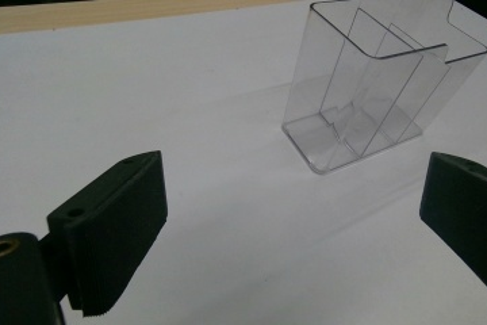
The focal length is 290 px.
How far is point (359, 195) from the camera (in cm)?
21.9
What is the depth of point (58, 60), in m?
0.258
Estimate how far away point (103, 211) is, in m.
0.065
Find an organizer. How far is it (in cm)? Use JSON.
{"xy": [388, 58], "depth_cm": 14.9}
